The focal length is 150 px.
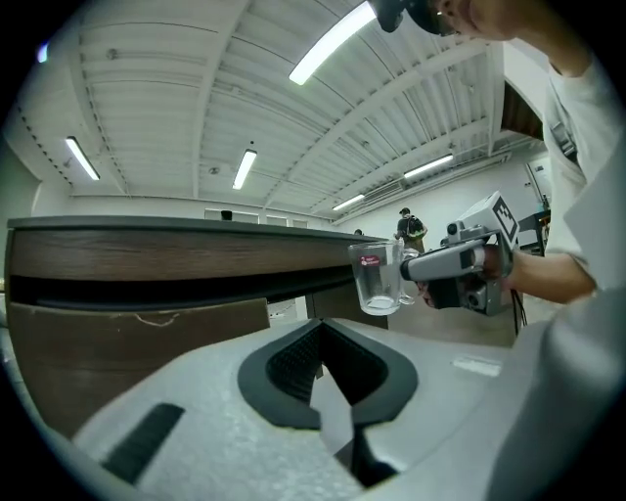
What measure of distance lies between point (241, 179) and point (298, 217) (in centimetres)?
275.5

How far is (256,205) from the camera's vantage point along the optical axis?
159.13 inches

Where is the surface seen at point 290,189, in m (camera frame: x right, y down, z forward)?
(-0.720, -1.599, 3.810)

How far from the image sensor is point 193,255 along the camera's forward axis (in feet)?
0.42

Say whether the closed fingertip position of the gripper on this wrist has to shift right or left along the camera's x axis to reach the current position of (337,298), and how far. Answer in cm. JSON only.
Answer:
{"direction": "right", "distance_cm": 7.8}

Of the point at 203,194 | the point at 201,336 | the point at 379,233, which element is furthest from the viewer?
the point at 379,233

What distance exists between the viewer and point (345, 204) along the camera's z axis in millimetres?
4319

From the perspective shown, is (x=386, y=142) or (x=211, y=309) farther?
(x=386, y=142)

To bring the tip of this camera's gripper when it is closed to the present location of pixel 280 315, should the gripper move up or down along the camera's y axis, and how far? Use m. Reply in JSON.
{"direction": "down", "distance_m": 1.031}

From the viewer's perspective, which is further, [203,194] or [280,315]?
[203,194]

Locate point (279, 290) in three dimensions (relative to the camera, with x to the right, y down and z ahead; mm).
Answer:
(-52, 59, 199)

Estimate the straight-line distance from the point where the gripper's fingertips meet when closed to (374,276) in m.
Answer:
0.08

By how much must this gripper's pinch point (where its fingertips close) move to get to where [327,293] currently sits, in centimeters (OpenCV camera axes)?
(3.8, 14.3, 51.8)

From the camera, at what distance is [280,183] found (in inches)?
133.28

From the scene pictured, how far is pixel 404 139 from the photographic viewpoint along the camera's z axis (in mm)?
2251

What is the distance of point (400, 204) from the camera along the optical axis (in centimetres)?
415.3

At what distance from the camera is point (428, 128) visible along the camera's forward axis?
6.224 ft

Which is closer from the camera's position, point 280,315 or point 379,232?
point 280,315

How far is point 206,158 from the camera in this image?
2.14 metres

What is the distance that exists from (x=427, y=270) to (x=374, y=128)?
2.98 metres

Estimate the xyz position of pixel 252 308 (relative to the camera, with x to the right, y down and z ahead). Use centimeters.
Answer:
(-7.7, 7.3, 16.2)

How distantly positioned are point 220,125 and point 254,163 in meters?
1.06

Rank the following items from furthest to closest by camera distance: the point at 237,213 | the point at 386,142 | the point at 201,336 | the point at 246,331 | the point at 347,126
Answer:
1. the point at 237,213
2. the point at 386,142
3. the point at 347,126
4. the point at 246,331
5. the point at 201,336

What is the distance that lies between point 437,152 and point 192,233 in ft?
14.35

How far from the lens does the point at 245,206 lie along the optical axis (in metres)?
4.03

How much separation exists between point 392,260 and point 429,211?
4.69m

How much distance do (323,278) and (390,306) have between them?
0.12 meters
